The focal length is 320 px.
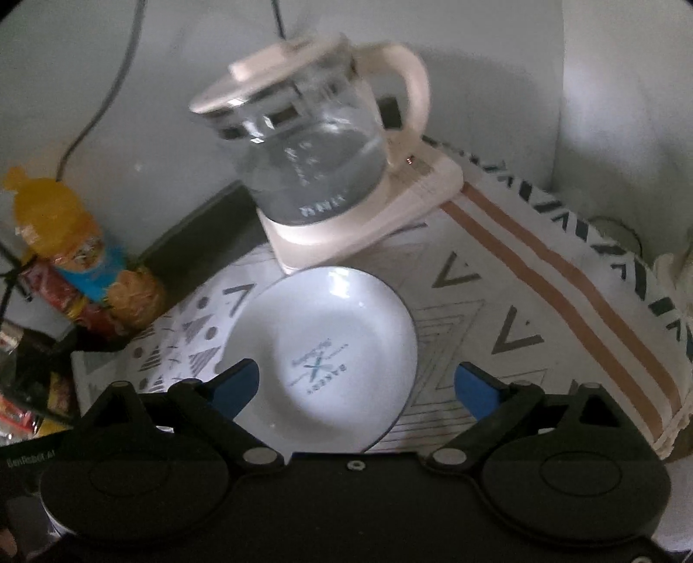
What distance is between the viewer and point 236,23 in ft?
0.872

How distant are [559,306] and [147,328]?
47.7 cm

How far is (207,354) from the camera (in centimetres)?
32.2

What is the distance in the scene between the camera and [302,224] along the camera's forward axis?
30.2 centimetres

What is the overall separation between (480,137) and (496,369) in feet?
1.812

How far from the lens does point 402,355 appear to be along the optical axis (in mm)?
258

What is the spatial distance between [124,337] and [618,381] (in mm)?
585

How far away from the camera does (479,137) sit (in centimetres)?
59.5

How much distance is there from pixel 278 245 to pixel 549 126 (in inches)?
31.55

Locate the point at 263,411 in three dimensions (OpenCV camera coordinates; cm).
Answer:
(-8.3, 11.2, 26.5)

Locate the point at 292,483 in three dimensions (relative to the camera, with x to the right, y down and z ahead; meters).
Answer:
(-0.011, 0.035, 0.049)

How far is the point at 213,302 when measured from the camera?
357mm

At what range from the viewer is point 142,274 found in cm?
35.5

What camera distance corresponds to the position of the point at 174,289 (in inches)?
15.45

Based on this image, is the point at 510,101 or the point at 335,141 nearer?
the point at 335,141

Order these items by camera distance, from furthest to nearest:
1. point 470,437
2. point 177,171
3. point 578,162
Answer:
point 578,162, point 177,171, point 470,437

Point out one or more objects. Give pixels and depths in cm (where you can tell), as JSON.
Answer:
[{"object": "white plate", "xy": [321, 347], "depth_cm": 28.4}, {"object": "glass kettle", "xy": [312, 143]}]

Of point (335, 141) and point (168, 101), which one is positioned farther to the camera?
point (168, 101)
